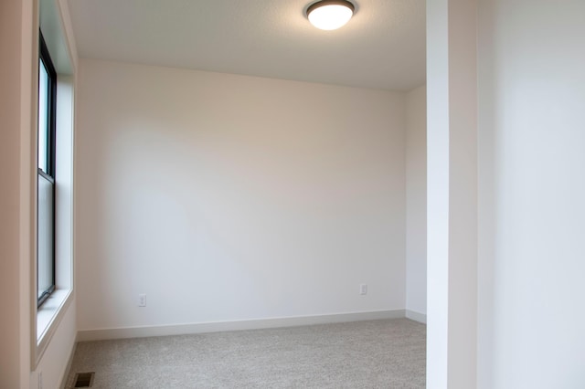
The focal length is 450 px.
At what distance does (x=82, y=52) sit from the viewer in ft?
13.4

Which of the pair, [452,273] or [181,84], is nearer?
[452,273]

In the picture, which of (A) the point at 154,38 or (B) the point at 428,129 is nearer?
(B) the point at 428,129

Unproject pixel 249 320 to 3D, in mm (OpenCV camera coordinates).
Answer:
(-440, 1301, 4695)

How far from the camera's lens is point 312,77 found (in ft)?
15.9

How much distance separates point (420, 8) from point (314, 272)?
2.90 meters

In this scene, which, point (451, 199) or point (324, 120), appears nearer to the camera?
point (451, 199)

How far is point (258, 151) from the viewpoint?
481 cm

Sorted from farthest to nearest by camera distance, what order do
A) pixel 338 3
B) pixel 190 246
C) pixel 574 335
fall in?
pixel 190 246, pixel 338 3, pixel 574 335

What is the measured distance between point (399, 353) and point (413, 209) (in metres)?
1.93

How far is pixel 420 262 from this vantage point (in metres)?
5.18

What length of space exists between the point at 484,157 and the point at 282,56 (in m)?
2.69

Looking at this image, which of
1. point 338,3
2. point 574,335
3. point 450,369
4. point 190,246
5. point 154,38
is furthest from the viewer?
point 190,246

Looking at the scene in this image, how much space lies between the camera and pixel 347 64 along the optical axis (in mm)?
4441

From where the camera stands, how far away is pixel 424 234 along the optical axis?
16.8 ft

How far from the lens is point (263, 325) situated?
187 inches

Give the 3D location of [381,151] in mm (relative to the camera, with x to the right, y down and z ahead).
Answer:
(1051, -512, 5352)

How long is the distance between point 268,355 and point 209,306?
1043 millimetres

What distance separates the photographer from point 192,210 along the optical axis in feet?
14.9

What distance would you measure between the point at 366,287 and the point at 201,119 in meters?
2.62

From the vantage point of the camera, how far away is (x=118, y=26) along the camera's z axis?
353 cm

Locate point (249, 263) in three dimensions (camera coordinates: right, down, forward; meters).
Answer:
(-0.44, 0.72, 4.73)

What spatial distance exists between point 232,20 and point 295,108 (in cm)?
170
